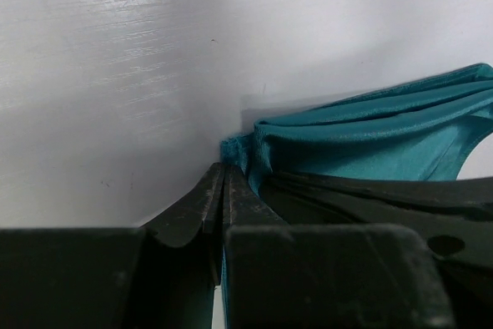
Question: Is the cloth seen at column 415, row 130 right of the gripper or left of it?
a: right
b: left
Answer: a: right

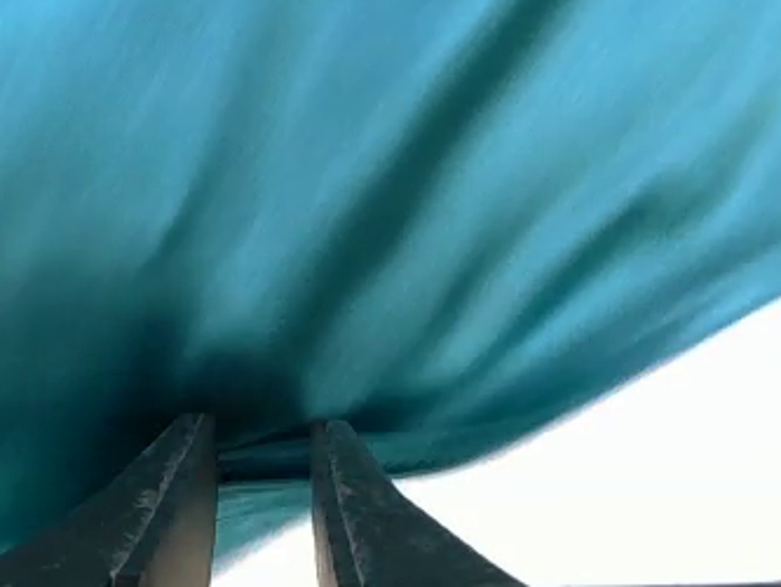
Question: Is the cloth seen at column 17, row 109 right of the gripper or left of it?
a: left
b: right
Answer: a: left

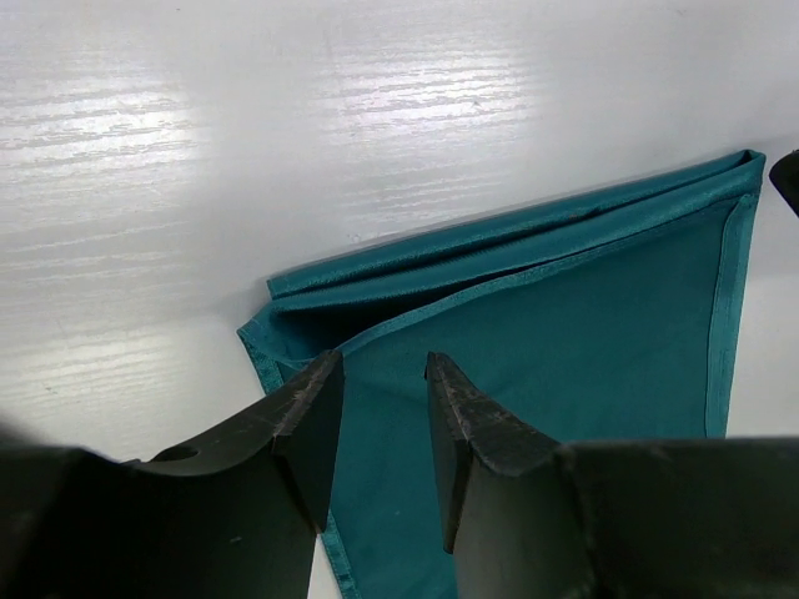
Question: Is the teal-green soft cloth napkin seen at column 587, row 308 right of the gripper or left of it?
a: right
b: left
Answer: a: right

